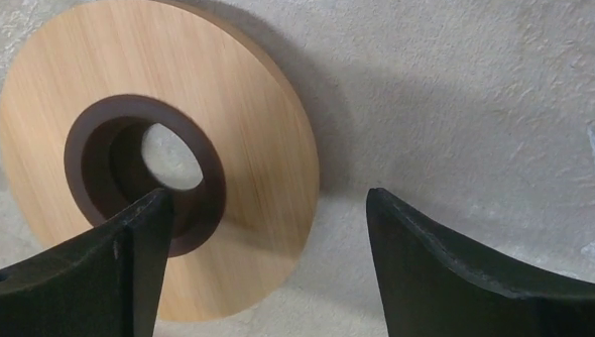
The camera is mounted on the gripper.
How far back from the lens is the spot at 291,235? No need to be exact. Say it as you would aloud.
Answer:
one hundred forty-six millimetres
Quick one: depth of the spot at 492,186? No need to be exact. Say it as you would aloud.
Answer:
one hundred fifty-three millimetres
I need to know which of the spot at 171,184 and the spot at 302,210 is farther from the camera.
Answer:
the spot at 171,184
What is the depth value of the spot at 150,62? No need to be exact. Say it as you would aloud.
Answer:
one hundred thirty-two millimetres
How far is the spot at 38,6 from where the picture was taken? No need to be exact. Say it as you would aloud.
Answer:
one hundred sixty millimetres
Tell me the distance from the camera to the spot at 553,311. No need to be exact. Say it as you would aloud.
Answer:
fifty-three millimetres
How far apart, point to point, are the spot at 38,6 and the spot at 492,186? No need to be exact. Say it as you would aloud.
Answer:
one hundred eighty millimetres
